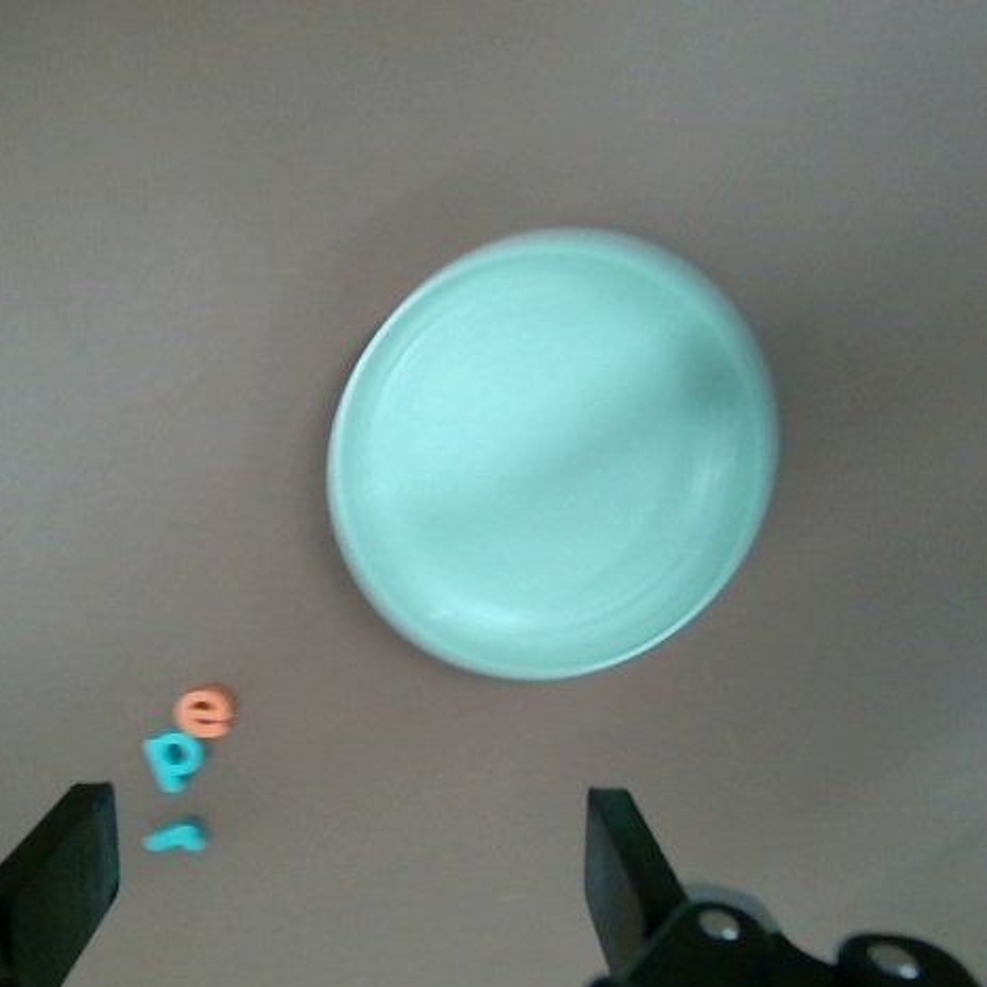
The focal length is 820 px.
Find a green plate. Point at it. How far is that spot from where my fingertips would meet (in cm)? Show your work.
Where the fingertips would meet: pixel (359, 808), depth ≈ 16.4 cm
Green plate: pixel (556, 434), depth ≈ 38.2 cm
Ahead = object depth - fingertip depth = 38.2 - 16.4 = 21.8 cm
Right of the fingertips ≈ 7.8 cm
Down from the fingertips ≈ -9.5 cm
Distance = sqrt(ahead^2 + right^2 + down^2) = sqrt(21.8^2 + 7.8^2 + (-9.5)^2) = 25.0 cm
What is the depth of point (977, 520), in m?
0.41
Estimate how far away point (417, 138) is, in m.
0.35
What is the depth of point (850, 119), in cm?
36.3
